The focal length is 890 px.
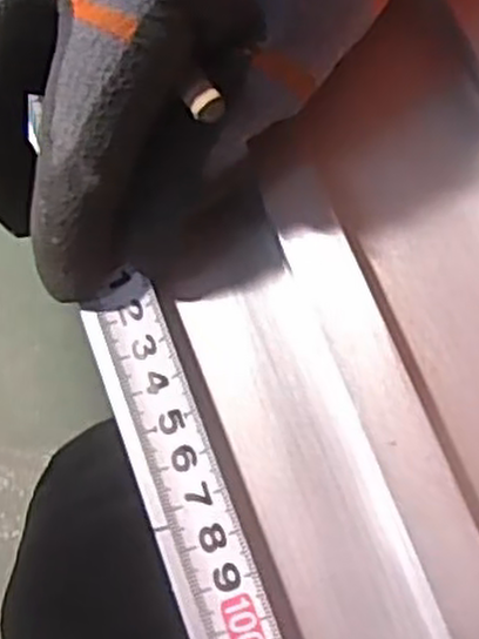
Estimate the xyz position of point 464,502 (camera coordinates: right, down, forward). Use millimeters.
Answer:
(51, 42, 211)

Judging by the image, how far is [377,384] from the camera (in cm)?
21.6

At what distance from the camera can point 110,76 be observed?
18.0cm

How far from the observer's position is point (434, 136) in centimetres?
24.7

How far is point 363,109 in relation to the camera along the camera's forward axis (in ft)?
0.805

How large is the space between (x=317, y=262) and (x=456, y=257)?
0.040 meters

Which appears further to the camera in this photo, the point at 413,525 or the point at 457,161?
the point at 457,161

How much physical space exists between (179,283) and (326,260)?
38 mm

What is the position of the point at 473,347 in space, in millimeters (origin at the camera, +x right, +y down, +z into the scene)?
(59, 7, 230)

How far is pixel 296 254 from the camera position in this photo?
8.82 inches

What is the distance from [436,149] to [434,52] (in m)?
0.029

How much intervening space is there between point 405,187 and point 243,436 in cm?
8.0

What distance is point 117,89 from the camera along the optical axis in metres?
0.181

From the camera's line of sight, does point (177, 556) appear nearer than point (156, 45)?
No

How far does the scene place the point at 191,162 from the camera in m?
0.213

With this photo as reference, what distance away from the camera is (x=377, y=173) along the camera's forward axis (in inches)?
9.47

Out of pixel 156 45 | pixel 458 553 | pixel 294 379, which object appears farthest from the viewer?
pixel 294 379

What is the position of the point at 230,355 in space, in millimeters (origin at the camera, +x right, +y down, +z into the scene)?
(-2, 9, 228)

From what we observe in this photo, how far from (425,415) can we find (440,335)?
0.080ft

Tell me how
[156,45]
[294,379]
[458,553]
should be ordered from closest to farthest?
1. [156,45]
2. [458,553]
3. [294,379]

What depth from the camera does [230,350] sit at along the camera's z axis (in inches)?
8.97

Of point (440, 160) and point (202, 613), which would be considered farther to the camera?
point (440, 160)

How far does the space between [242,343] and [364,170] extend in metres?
0.057
